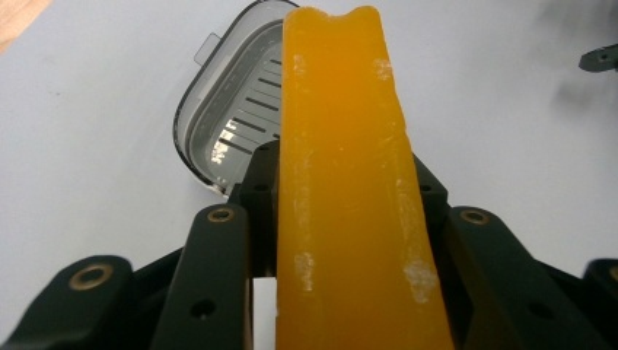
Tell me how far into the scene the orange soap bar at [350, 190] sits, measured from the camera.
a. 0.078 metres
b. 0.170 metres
a.
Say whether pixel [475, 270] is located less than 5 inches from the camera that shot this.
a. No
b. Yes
b.
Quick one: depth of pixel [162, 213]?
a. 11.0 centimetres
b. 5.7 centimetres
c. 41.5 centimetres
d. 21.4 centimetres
d.
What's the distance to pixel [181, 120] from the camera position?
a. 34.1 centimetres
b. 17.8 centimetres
b.
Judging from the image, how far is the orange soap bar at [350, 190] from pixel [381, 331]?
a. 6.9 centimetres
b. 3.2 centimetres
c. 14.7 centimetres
b.
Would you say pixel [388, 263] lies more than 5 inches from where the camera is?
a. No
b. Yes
a.
